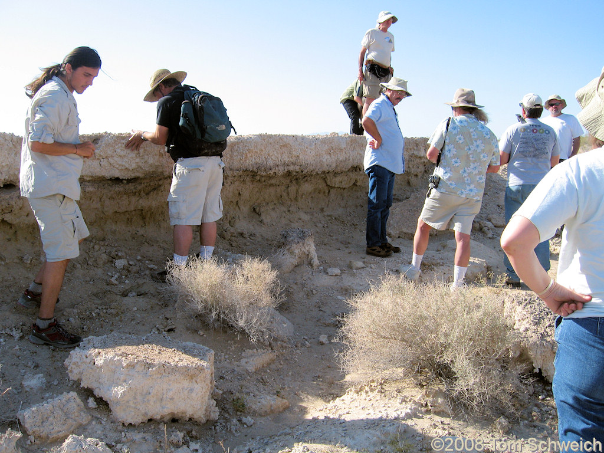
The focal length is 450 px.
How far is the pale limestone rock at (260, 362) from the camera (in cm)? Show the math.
Endpoints: (239, 361), (273, 360)
Physical size ≈ 25.2 cm
Size in pixels = √((273 - 239)² + (361 - 360)²) = 34 px
Distance = focal length · physical size / size in pixels = 450 · 25.2 / 34 = 333.5 cm
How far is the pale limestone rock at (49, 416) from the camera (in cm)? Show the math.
Endpoints: (24, 430), (84, 405)
Physical size ≈ 32.8 cm
Size in pixels = √((84 - 24)² + (430 - 405)²) = 65 px
Distance = focal length · physical size / size in pixels = 450 · 32.8 / 65 = 227.1 cm
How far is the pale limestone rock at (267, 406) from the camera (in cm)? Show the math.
Endpoints: (245, 405), (289, 405)
Physical size ≈ 27.6 cm
Size in pixels = 289 - 245 = 44 px
Distance = focal length · physical size / size in pixels = 450 · 27.6 / 44 = 282.3 cm
